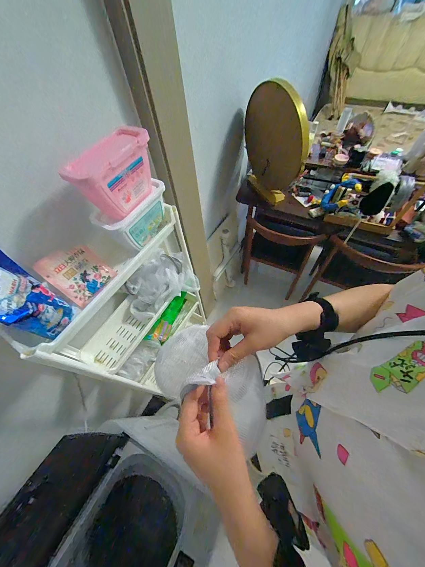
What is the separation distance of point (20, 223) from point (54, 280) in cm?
12.7

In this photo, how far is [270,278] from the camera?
5.463 feet

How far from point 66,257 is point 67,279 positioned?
0.05m

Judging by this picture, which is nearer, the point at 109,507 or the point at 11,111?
the point at 11,111

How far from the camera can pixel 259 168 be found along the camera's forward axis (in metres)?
1.24

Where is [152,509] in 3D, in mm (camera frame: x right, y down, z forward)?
(-192, 712, 651)

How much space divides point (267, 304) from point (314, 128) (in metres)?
1.20

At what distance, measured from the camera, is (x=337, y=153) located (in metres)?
1.06

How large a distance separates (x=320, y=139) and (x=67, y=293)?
144.5cm

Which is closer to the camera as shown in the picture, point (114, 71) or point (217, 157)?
point (114, 71)

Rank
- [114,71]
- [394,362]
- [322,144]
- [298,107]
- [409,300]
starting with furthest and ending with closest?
[322,144] → [298,107] → [114,71] → [409,300] → [394,362]

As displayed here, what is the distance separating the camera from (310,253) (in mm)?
1267

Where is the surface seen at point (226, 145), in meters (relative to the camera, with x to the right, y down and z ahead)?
(0.074, -0.770, 1.169)

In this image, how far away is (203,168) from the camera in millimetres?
1280

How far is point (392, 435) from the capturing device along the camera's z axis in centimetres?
18.2

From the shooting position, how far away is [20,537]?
49.1 centimetres

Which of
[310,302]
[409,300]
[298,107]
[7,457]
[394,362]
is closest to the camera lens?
[394,362]

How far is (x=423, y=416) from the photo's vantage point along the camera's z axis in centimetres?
17.2

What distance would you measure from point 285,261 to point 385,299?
3.574ft

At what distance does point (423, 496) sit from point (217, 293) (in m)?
1.48

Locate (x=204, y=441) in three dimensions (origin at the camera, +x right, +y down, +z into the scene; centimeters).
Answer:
(-0.9, 18.1, 23.7)

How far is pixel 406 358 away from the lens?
0.21 meters

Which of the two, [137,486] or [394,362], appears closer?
[394,362]
